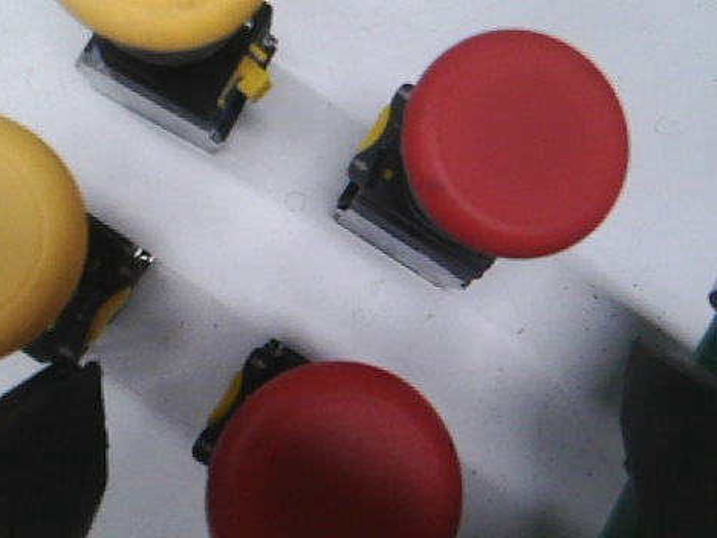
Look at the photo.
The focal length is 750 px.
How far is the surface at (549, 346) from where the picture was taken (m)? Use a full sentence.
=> In this image, the depth of the surface at (549, 346) is roughly 0.198 m.
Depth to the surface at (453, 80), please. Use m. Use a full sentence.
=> In camera coordinates, the surface at (453, 80) has a depth of 0.121 m.
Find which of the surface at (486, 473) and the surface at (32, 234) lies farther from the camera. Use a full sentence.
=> In this photo, of the surface at (486, 473) and the surface at (32, 234), the more distant one is the surface at (486, 473).
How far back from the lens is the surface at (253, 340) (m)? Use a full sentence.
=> The photo places the surface at (253, 340) at a depth of 0.186 m.
